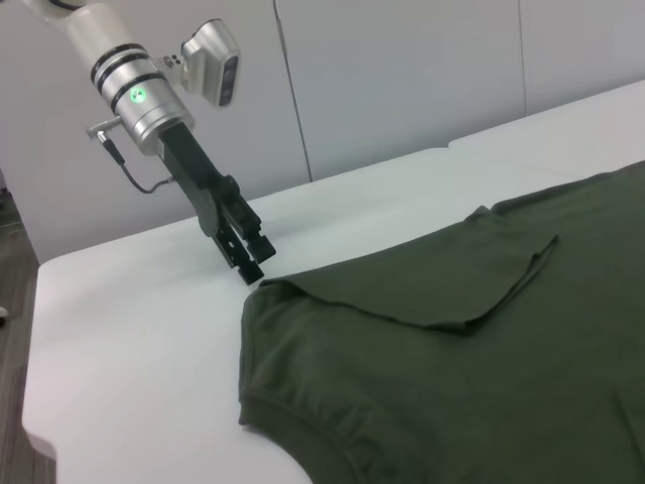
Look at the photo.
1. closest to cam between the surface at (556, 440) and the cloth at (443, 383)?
The surface at (556, 440)
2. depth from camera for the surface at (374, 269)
559 mm
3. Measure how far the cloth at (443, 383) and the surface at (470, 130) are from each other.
713 mm
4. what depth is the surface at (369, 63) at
925 mm
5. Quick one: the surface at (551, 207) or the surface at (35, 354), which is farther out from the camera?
The surface at (551, 207)
